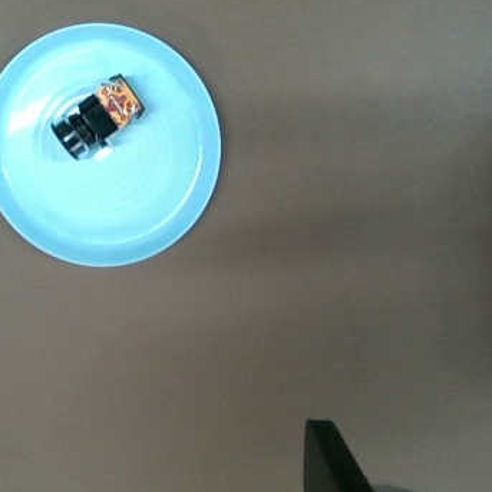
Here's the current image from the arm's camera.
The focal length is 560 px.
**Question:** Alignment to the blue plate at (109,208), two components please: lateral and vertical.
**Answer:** left: 4.4cm, up: 6.2cm

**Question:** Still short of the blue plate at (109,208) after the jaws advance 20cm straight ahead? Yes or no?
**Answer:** yes

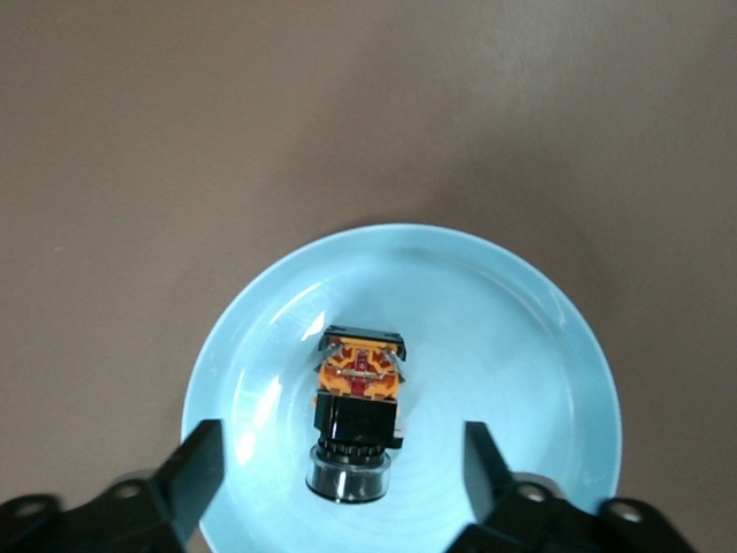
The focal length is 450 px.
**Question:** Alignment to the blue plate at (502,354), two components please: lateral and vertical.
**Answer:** right: 6.8cm, up: 2.7cm

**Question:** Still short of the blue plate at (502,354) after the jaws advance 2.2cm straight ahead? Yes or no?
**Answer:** yes

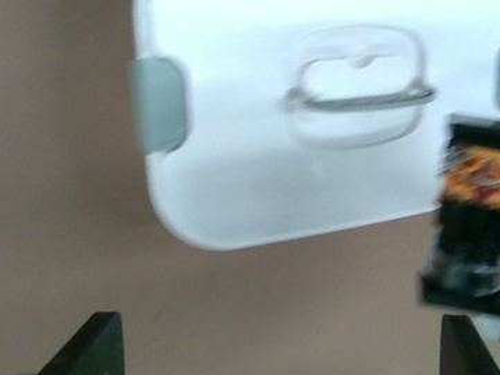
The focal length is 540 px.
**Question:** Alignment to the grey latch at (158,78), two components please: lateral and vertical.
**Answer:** left: 9.5cm, up: 8.5cm

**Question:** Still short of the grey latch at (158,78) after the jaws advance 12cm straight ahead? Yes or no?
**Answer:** yes

